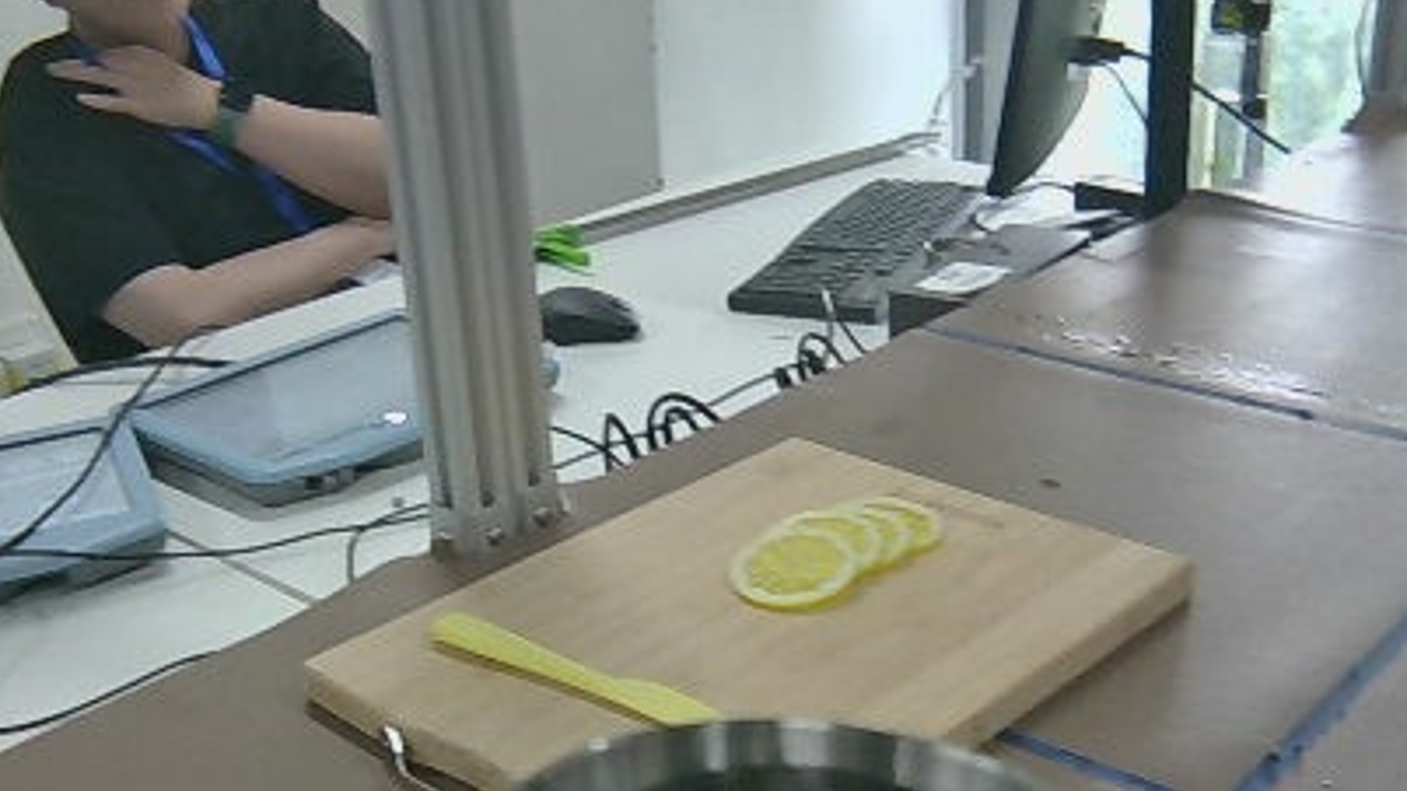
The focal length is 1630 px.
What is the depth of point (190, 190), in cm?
173.1
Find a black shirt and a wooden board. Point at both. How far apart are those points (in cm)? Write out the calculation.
Black shirt: pixel (106, 204), depth ~ 168.9 cm
Wooden board: pixel (957, 642), depth ~ 68.1 cm
Offset in the image plane ~ 79.3 cm
Depth offset = 168.9 - 68.1 = 100.8 cm
Distance = sqrt(offset in the image plane**2 + depth offset**2) = sqrt(79.3**2 + 100.8**2) = 128.3 cm
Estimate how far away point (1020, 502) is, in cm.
84.5
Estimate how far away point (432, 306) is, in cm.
74.7
